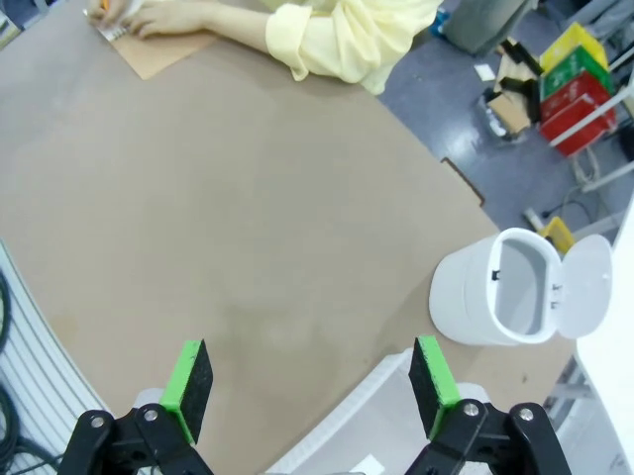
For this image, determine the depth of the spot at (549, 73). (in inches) The camera is 72.5in from the spot at (549, 73).
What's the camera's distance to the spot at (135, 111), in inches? The camera is 18.4in from the spot at (135, 111).
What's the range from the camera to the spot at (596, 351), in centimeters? Close to 53.5cm.
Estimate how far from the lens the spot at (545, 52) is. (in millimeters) Close to 2104mm.
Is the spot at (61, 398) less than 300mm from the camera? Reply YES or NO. NO
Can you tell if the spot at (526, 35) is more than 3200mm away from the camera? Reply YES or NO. NO
